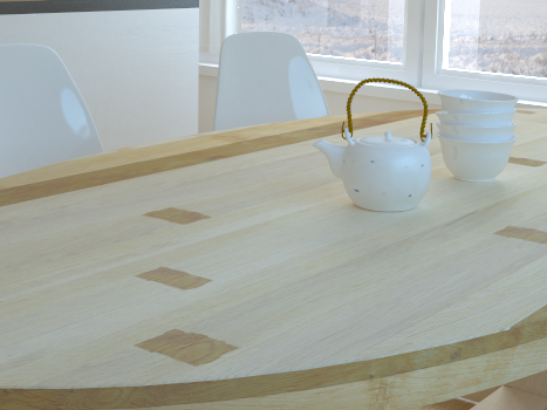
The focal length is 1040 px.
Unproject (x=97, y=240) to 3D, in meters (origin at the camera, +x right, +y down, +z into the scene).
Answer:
(-0.24, 0.05, 1.49)

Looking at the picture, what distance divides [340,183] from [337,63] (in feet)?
10.1

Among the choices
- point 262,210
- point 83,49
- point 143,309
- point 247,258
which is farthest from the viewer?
point 83,49

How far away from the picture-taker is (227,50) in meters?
2.94

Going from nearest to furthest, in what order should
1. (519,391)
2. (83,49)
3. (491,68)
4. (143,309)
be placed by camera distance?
(143,309) < (519,391) < (83,49) < (491,68)

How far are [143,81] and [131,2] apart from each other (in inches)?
11.2

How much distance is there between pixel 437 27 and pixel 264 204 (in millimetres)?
2977

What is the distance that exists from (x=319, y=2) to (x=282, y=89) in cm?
197

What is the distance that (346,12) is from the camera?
189 inches

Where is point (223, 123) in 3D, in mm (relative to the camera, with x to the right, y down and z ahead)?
(-139, -228, 2914)

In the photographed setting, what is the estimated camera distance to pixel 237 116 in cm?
295

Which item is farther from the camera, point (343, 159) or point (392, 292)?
point (343, 159)

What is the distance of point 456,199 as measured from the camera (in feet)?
5.75

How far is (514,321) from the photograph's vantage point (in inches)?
46.6

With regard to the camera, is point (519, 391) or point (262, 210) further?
point (519, 391)

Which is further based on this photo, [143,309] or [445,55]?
[445,55]

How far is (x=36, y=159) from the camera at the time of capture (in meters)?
2.49

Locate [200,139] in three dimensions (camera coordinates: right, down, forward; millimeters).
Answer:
(-155, -141, 2256)

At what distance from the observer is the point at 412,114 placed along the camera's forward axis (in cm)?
266

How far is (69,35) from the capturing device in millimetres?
3442

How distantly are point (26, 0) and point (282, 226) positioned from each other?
2030 millimetres

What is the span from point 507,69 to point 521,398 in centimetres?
216

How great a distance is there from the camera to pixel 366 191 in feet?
5.40
